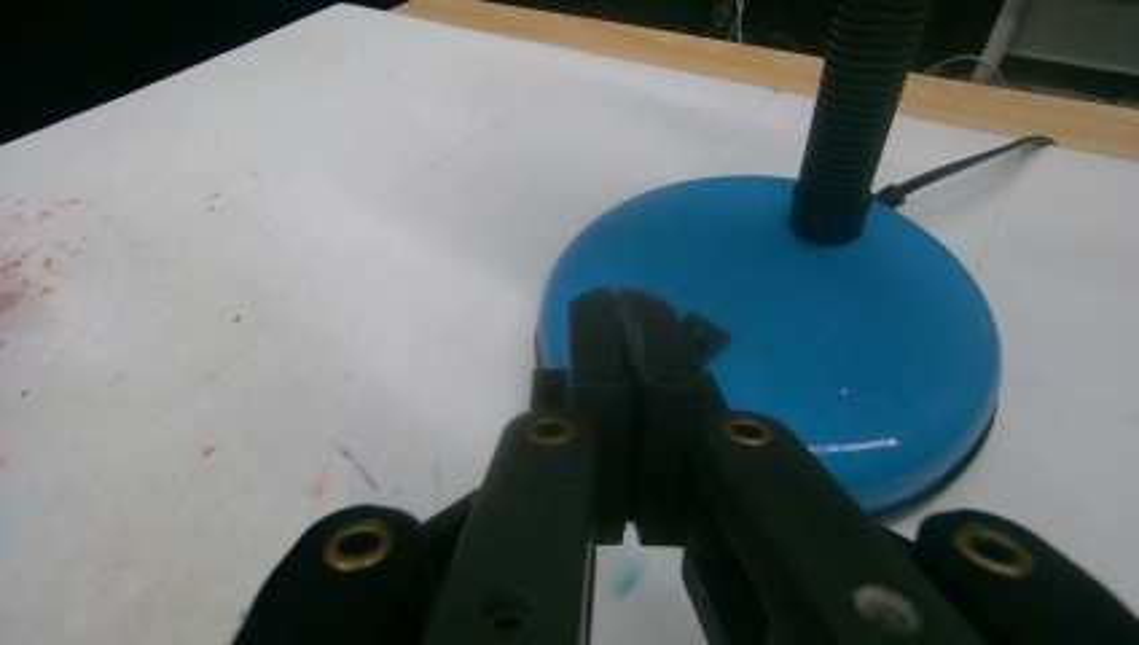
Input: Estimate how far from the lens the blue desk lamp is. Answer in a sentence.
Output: In this image, the depth of the blue desk lamp is roughly 16.9 cm.
